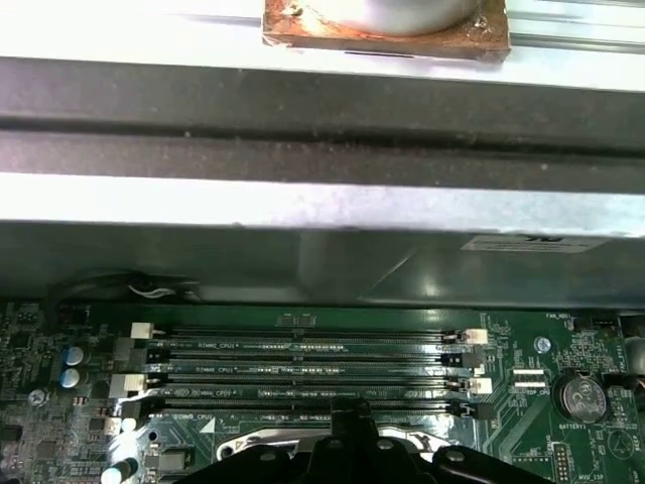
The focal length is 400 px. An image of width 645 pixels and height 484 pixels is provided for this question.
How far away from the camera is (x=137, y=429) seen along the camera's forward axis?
0.545ft

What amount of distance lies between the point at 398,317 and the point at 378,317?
1.0cm

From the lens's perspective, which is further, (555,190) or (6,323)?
(6,323)

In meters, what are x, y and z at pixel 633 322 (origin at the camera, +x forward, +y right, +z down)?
(0.196, 0.154, 0.038)

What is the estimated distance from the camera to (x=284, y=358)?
17.9cm

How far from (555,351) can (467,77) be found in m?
0.171

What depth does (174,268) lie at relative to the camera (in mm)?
140

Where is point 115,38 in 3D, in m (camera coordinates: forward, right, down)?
(0.241, -0.127, -0.127)

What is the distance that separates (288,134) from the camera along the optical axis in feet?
0.144

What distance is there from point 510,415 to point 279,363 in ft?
0.356

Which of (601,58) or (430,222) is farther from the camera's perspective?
(601,58)

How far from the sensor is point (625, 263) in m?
0.109

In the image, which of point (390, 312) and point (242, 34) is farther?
point (242, 34)

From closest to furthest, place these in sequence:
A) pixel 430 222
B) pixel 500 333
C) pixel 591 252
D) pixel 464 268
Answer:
pixel 430 222 < pixel 591 252 < pixel 464 268 < pixel 500 333

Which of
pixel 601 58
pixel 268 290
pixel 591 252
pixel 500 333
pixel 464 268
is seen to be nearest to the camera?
pixel 591 252

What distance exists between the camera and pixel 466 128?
0.147ft

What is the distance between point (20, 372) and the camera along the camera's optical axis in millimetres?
172

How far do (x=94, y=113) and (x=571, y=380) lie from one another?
211 millimetres

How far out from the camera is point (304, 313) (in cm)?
17.9

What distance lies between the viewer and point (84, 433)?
0.547 ft

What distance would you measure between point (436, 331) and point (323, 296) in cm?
5.9

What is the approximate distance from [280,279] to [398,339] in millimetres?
70

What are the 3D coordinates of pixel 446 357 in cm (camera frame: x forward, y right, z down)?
(18.1, 5.7, 5.1)
